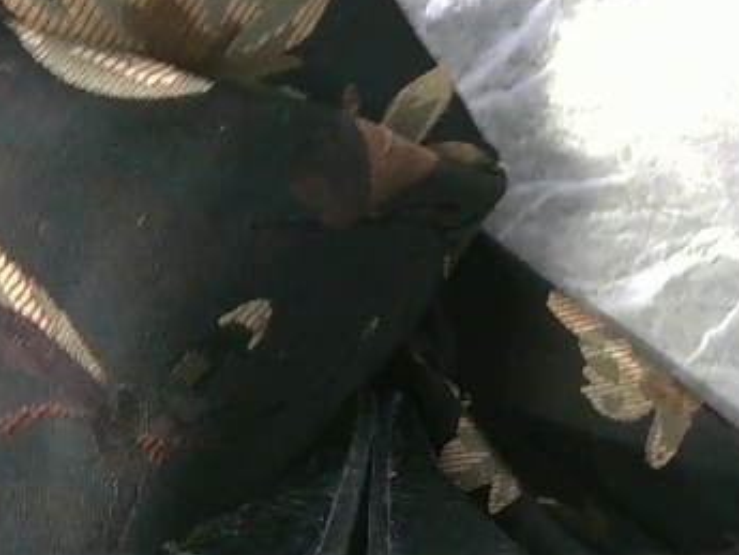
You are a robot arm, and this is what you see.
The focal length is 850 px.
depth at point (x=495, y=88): 14.0 cm.
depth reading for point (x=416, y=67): 13.5 cm.
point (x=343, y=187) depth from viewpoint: 11.0 cm.
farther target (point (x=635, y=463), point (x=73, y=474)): Point (x=635, y=463).
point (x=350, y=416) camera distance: 12.9 cm.
